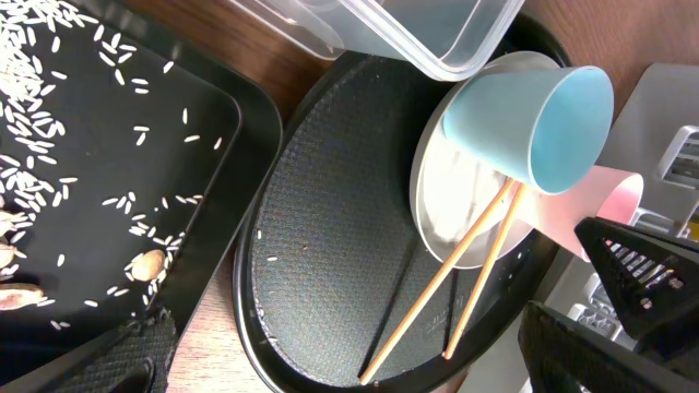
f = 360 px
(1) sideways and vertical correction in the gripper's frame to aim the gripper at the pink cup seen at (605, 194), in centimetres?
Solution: right by 18 cm, down by 4 cm
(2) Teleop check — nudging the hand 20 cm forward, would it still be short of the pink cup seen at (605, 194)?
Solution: no
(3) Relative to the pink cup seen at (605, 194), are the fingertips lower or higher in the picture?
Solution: lower
